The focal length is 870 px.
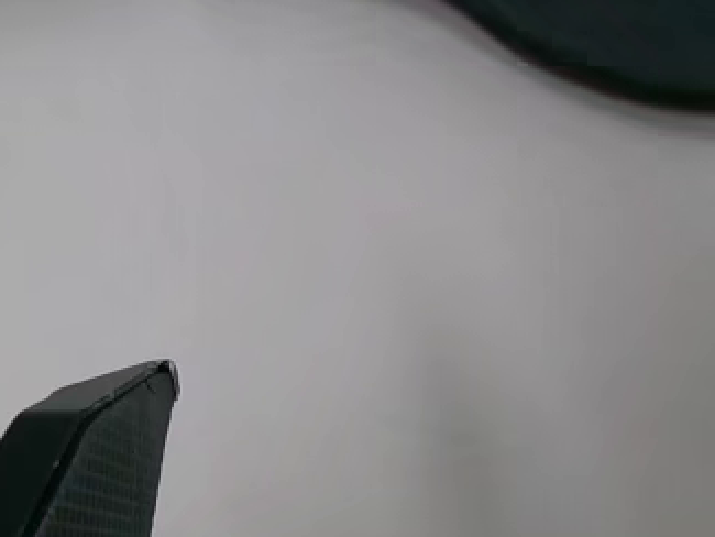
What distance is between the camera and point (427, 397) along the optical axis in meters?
0.200

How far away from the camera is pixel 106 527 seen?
0.078 meters

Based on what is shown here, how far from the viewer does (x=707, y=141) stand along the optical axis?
0.817ft

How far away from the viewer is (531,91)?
0.848 ft

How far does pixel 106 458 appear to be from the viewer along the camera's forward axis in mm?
78

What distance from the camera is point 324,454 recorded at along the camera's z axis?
19.1 centimetres

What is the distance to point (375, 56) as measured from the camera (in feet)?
0.868

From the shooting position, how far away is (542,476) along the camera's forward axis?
0.615ft

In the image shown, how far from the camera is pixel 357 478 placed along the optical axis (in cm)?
18.8
